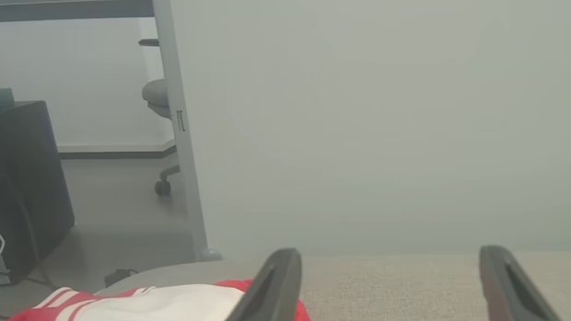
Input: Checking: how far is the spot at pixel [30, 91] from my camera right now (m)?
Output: 3.148 m.
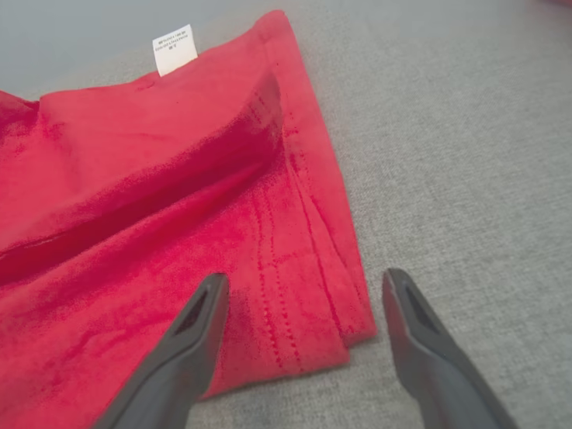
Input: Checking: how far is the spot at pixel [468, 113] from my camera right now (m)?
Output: 0.154 m.
